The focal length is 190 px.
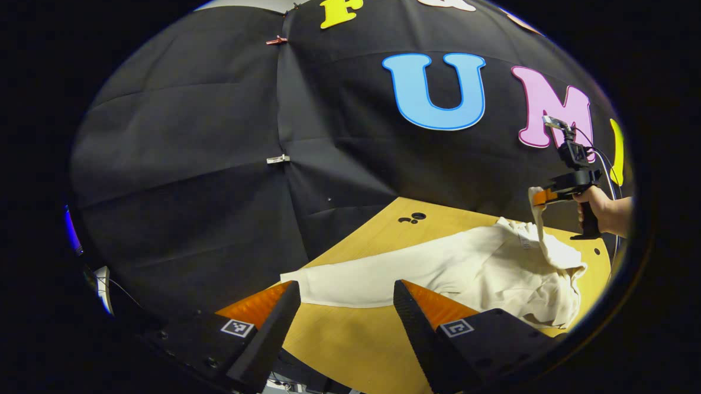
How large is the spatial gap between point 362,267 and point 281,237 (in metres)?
0.425

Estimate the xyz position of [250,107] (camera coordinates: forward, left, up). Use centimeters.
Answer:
(57.0, 37.6, 39.1)

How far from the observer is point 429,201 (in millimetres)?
704

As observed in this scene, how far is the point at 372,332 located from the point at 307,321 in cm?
13.3

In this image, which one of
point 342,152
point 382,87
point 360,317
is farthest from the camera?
point 342,152

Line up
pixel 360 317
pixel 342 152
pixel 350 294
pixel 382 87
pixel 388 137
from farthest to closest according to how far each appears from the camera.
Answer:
pixel 342 152 > pixel 388 137 > pixel 382 87 > pixel 350 294 > pixel 360 317

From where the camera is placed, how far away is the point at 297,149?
0.721 m

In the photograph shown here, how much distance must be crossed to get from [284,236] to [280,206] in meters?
0.144

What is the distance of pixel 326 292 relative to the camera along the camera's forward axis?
14.37 inches

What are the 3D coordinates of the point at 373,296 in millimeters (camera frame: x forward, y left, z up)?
(348, -50, -239)

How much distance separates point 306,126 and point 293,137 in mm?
71

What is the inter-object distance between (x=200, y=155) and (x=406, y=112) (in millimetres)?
696

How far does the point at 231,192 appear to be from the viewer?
56.8 centimetres

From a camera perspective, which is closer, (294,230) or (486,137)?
(486,137)

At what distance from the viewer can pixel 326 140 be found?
0.747 meters

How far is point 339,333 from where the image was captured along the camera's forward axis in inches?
10.48

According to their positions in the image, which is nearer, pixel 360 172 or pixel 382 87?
pixel 382 87

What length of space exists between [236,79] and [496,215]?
3.775ft

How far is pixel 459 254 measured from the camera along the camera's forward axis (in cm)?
43.0

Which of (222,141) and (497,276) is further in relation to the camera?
(222,141)

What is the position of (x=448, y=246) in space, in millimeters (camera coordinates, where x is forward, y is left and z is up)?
(469, -280, -158)

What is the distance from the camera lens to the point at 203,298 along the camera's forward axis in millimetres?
461

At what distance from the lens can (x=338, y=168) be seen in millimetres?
773
